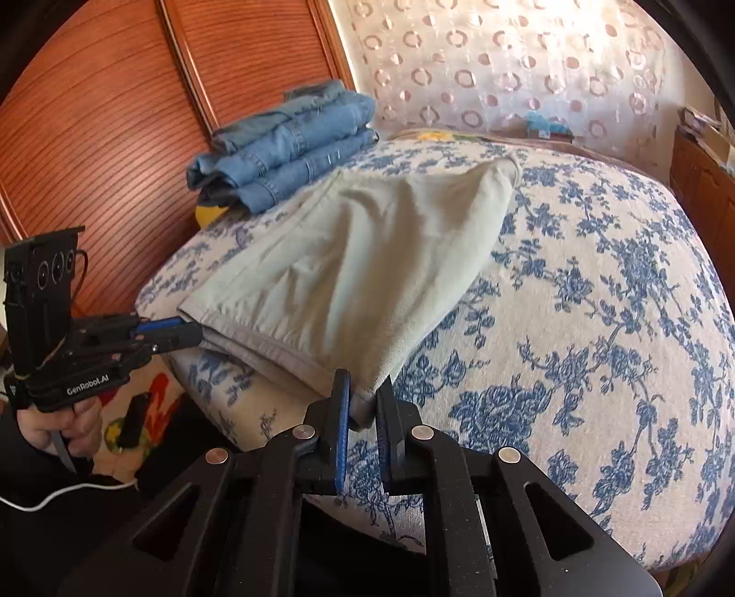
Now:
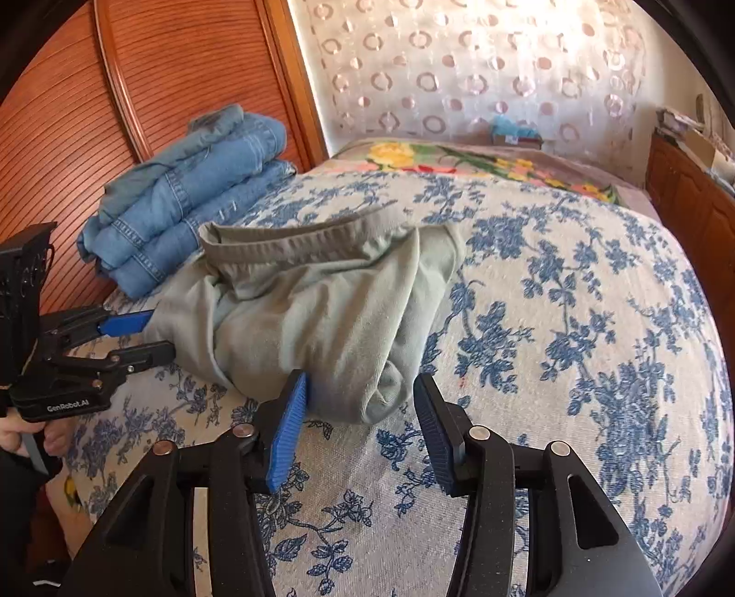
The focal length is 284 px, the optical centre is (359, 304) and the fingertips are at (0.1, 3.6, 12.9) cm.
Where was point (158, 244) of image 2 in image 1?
[279, 172]
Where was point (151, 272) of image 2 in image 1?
[272, 192]
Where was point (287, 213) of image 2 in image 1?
[383, 162]
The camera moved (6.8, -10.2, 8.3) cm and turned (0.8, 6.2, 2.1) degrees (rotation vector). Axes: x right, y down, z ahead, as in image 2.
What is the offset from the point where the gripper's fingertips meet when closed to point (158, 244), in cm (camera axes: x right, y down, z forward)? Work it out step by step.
Same point in image 1: (279, 172)
Lens distortion: too large to triangulate
Depth ≈ 24.5 cm
Right of the camera ≈ -21.8 cm
Down from the camera ≈ -6.5 cm
From the fingertips = (right, down, depth) - fingertips = (-21.8, -6.5, 24.5) - (0.1, 3.6, 12.9) = (-21.9, -10.1, 11.6) cm
Between the fingers? no
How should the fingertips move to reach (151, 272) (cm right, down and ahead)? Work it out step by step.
Same point in image 1: (272, 192)
Lens distortion: too large to triangulate
Depth ≈ 24.1 cm
Right of the camera ≈ -22.2 cm
Down from the camera ≈ -3.4 cm
From the fingertips = (right, down, depth) - fingertips = (-22.2, -3.4, 24.1) - (0.1, 3.6, 12.9) = (-22.3, -7.0, 11.2) cm
Between the fingers? no
